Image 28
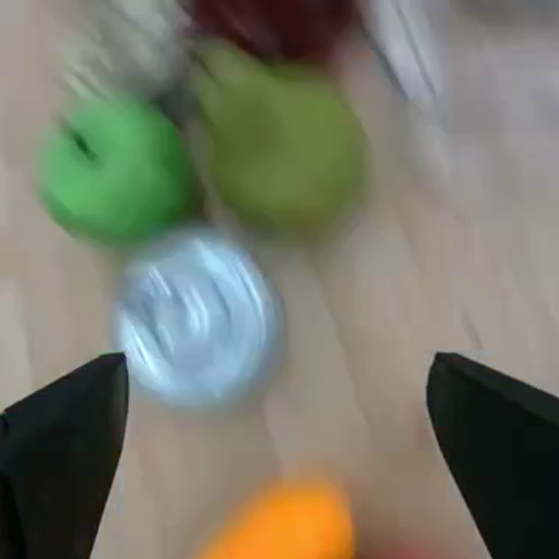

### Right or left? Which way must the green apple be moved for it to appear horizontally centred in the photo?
right

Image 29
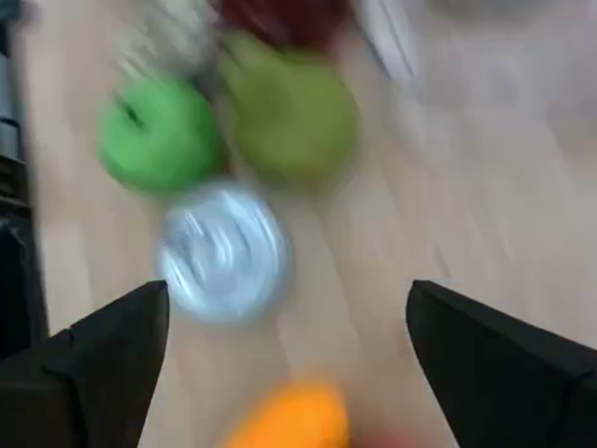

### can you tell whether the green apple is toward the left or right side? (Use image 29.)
left

